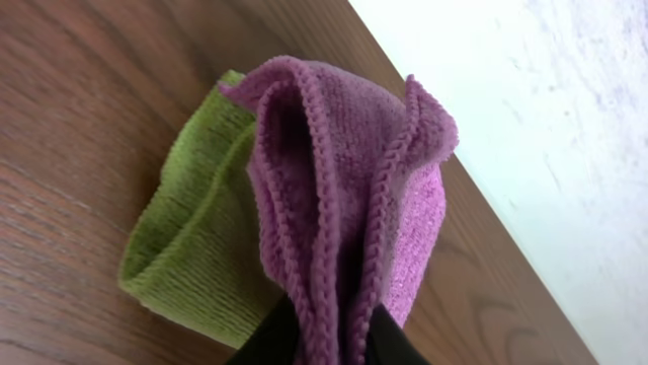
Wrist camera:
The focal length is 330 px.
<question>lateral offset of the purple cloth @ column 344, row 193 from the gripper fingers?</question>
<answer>right: 0.5 cm</answer>
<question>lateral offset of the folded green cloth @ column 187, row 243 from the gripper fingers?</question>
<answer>left: 5.1 cm</answer>
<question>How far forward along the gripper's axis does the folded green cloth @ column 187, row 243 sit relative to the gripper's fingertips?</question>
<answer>3.0 cm</answer>
